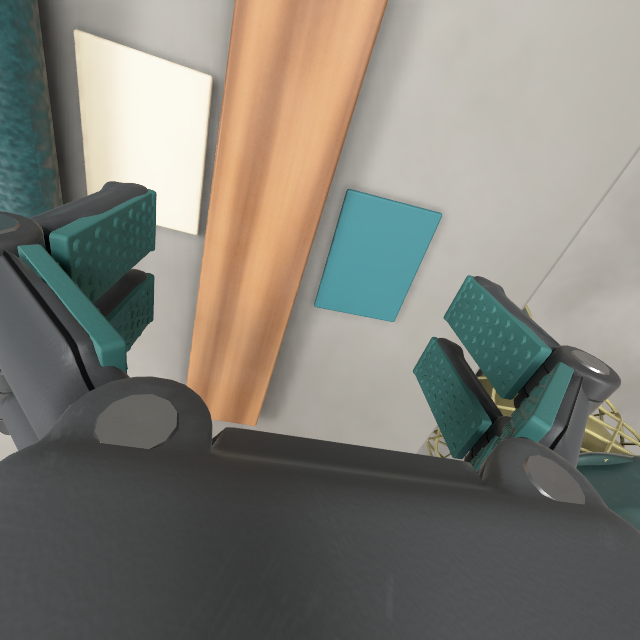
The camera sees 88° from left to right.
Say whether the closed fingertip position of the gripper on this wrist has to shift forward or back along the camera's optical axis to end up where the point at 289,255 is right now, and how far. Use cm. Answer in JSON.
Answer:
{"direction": "forward", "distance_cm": 16.3}

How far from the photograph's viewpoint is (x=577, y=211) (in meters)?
0.303

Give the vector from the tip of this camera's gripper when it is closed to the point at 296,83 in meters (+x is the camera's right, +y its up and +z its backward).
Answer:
(-0.011, 0.151, -0.095)

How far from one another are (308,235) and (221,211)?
0.073 meters

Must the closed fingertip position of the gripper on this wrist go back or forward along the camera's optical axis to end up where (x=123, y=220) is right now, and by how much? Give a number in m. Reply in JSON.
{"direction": "back", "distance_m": 0.041}

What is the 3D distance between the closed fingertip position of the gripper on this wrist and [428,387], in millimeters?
63

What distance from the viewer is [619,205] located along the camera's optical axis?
1.096 meters

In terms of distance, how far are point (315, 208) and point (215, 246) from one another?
0.092 meters

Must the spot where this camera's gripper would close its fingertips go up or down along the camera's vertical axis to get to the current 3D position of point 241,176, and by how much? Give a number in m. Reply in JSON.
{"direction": "up", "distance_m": 0.101}

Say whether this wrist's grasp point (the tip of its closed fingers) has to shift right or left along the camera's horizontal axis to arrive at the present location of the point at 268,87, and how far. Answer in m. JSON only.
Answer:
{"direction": "left", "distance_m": 0.030}

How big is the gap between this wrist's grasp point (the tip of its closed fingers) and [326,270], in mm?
194

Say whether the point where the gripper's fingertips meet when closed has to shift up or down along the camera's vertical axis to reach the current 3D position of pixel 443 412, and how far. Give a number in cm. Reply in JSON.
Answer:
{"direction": "down", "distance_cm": 4.4}

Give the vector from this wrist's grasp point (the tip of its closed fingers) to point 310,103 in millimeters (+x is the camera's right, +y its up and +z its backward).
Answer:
(-2, 142, -102)

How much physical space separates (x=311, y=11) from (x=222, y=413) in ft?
1.243

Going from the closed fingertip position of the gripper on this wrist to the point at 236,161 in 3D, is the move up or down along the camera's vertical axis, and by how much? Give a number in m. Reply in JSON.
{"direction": "up", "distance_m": 0.110}

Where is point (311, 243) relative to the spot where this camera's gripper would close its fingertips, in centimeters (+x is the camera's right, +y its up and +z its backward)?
(-0.3, 5.7, -15.9)

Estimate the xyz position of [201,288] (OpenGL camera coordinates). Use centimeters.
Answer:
(-11.0, 2.9, -30.6)

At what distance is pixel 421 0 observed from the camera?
219mm

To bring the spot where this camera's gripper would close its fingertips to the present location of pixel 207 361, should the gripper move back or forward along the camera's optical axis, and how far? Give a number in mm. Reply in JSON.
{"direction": "forward", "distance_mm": 226}

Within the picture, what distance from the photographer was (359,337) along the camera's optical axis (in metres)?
0.371
